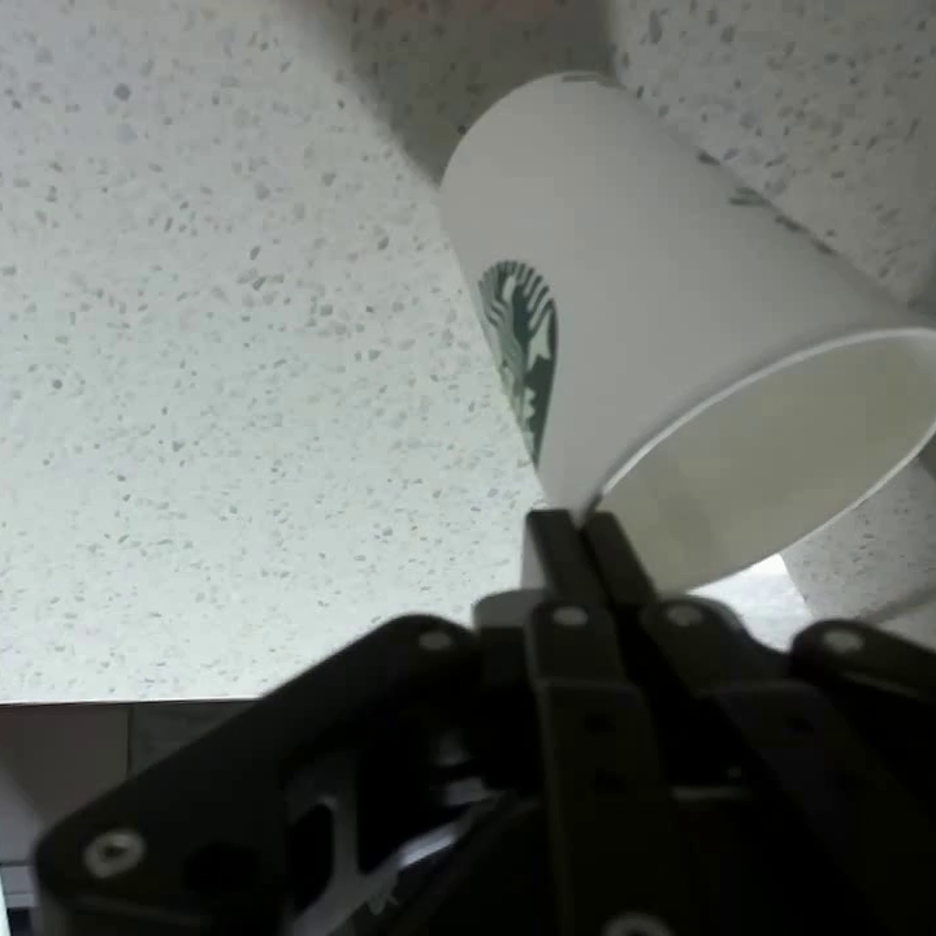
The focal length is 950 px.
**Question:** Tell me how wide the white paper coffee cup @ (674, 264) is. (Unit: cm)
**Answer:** 6.4 centimetres.

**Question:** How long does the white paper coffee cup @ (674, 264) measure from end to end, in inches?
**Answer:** 4.3 inches.

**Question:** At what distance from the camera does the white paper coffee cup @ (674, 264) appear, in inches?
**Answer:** 6.2 inches.

